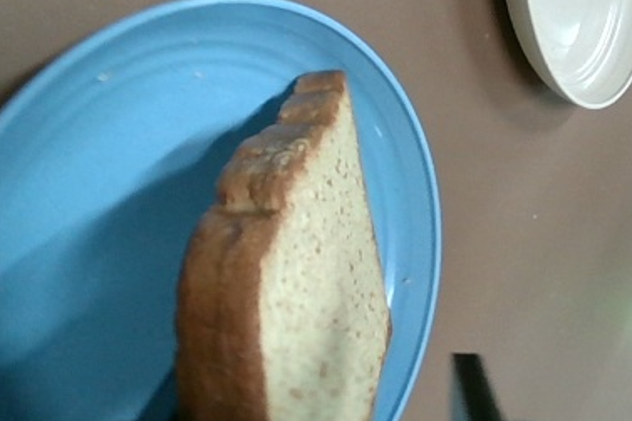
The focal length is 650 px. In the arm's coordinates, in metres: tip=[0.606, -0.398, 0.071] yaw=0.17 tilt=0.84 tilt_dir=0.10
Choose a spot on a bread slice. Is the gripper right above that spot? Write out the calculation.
Bread slice: pixel (284, 311)
Going straight down, the gripper lands at: (329, 382)
Gap right in the image ≈ -0.016 m
Gap up in the image ≈ 0.025 m
Image right, in the arm's axes = (cos(yaw), sin(yaw)) = (cos(0.17), sin(0.17)) = (0.986, 0.169)
Image up, in the arm's axes = (-sin(yaw), cos(yaw)) = (-0.169, 0.986)
Move = gap right × image right + gap up × image up = -0.016 × (0.986, 0.169) + 0.025 × (-0.169, 0.986) = (-0.020, 0.022) m
Target = tip + move = (0.606, -0.398) + (-0.020, 0.022) = (0.586, -0.376) m
Length of the move = √((-0.020)² + 0.022²) = 0.030 m
Lined up (within 0.02 m)? 0.030 ≥ 0.02, so no
